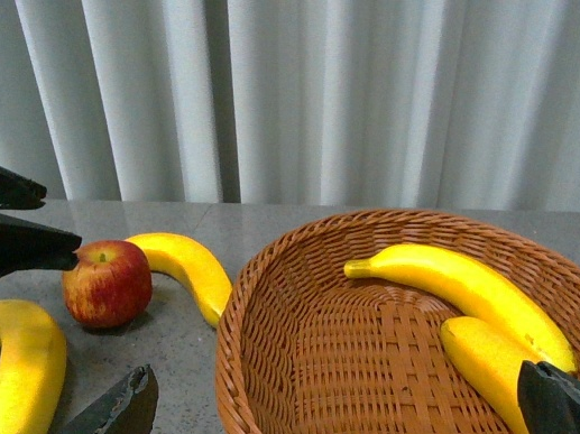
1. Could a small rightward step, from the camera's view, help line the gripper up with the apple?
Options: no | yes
no
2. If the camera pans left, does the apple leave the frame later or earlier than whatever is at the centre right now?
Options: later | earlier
later
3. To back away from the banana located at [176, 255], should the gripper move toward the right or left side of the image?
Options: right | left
right
